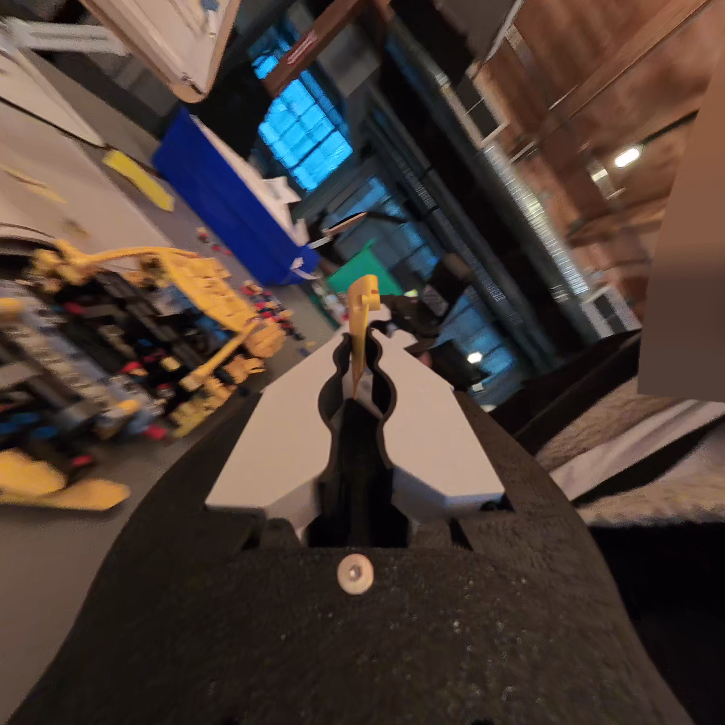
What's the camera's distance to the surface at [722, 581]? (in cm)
16.9

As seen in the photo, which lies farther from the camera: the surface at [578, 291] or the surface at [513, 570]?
surface at [578, 291]

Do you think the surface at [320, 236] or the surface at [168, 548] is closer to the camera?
surface at [168, 548]

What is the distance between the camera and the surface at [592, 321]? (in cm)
351.1

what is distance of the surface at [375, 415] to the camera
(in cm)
42.6

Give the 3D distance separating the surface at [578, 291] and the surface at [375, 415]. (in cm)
401.8

